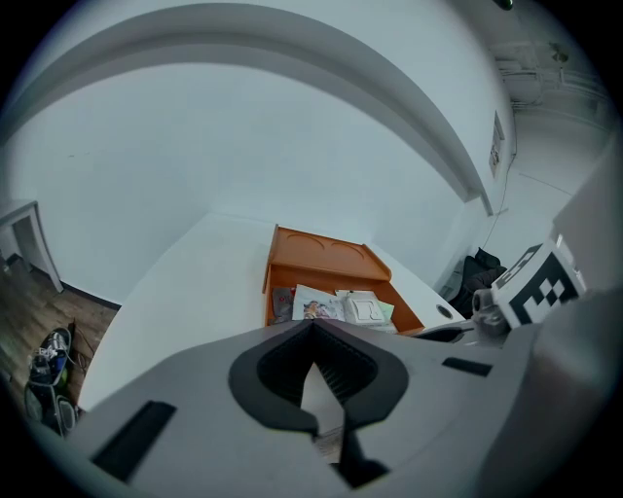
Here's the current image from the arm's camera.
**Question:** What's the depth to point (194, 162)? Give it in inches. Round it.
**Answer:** 15 inches

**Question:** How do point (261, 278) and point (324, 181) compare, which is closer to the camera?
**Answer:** Point (261, 278)

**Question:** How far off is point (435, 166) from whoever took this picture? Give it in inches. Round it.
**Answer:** 27 inches

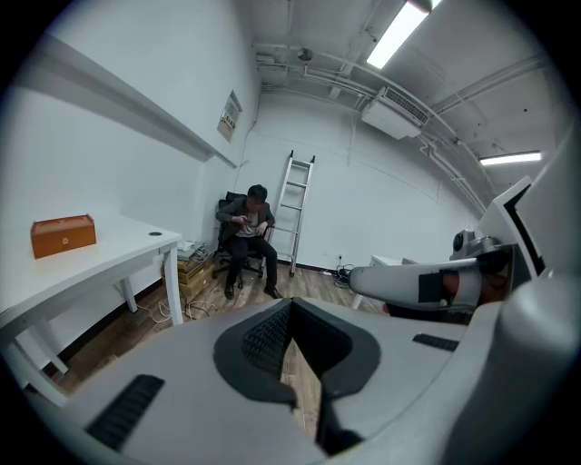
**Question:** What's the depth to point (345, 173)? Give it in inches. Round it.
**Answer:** 88 inches

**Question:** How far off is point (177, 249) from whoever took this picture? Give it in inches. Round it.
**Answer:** 46 inches

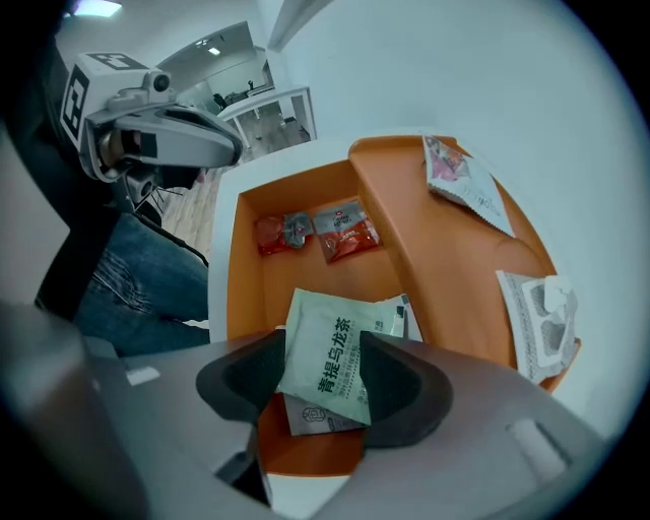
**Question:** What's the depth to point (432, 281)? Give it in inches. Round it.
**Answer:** 3 inches

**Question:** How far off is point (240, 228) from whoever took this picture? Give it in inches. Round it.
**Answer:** 5 inches

